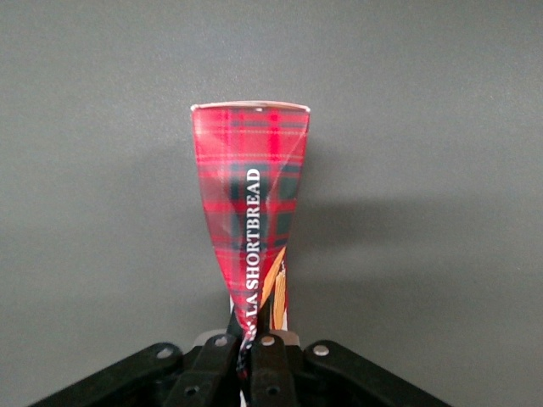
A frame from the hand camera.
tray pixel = Not in the image.
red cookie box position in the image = (252, 213)
